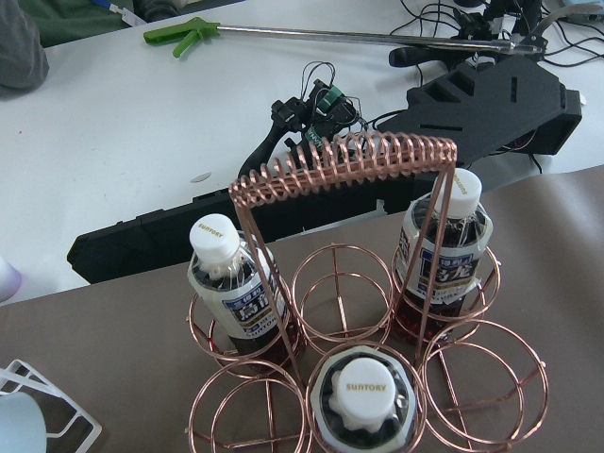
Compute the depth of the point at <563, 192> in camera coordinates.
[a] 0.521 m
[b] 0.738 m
a
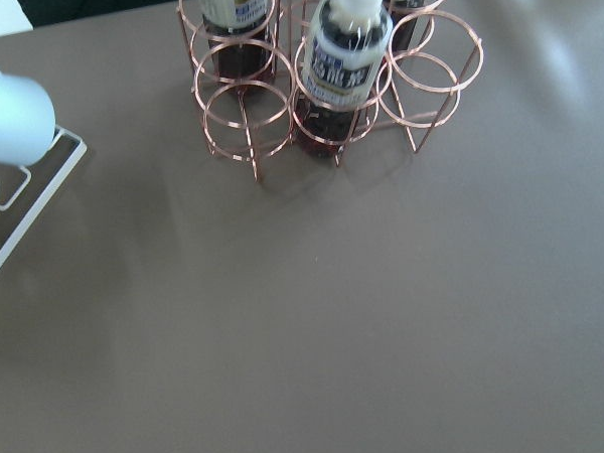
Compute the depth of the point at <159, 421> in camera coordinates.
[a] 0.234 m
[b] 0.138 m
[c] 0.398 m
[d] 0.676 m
c
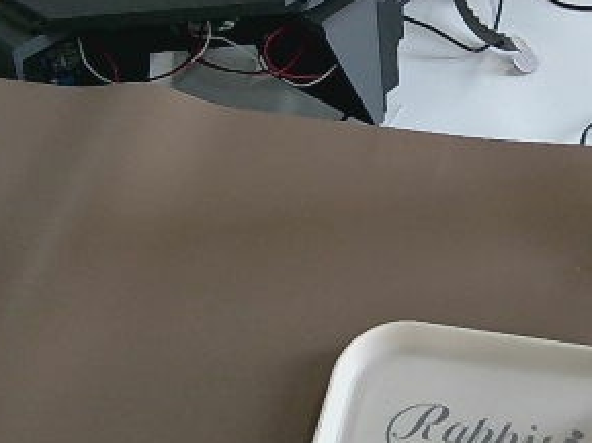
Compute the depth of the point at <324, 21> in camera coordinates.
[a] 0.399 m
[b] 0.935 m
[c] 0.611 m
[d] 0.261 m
c
